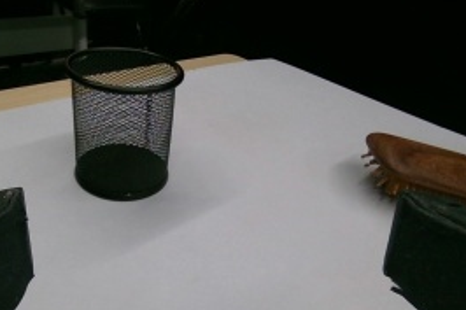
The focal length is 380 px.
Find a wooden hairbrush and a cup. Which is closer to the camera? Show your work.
Wooden hairbrush: pixel (417, 165), depth ≈ 34.3 cm
Cup: pixel (112, 86), depth ≈ 25.3 cm
Comparison: 25.3 < 34.3
Closer: cup
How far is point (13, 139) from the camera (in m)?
0.372
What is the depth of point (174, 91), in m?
0.284
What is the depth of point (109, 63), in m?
0.317
